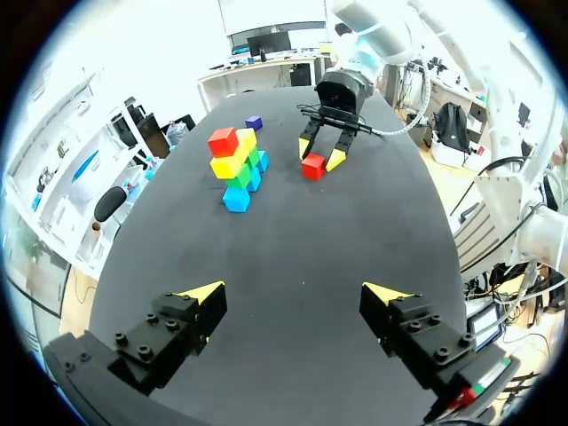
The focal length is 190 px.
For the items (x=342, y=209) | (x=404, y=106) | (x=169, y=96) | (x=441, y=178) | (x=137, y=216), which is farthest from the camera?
(x=404, y=106)

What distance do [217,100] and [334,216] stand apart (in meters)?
3.477

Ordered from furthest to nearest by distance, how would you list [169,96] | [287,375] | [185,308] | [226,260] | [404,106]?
[404,106] > [169,96] > [226,260] > [287,375] > [185,308]

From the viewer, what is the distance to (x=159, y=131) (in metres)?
1.427

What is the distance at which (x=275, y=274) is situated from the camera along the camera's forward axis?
22.8 cm

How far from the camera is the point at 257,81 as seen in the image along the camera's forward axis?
262.3 cm

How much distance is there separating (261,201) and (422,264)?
0.867ft

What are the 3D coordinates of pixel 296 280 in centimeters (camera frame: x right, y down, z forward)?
(0.5, 7.8, 22.0)

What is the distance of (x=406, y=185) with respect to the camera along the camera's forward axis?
290 millimetres

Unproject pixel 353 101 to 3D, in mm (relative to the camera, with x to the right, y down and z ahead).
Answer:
(99, -187, 249)

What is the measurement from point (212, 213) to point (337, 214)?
0.673 ft

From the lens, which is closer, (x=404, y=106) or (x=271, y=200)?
(x=271, y=200)

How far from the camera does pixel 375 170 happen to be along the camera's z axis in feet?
1.039

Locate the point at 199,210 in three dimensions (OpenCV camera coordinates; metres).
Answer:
(-0.168, -0.012, 0.308)

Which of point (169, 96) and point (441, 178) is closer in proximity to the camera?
point (441, 178)

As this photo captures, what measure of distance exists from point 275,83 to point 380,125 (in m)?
3.083

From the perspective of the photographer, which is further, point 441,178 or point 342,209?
point 441,178

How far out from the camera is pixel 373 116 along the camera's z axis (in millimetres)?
449

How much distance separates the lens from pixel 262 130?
1.466 ft

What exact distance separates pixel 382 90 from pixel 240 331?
10.618ft

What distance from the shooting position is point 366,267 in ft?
0.715

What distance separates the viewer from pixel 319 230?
0.847 ft

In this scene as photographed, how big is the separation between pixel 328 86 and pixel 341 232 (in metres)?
0.227
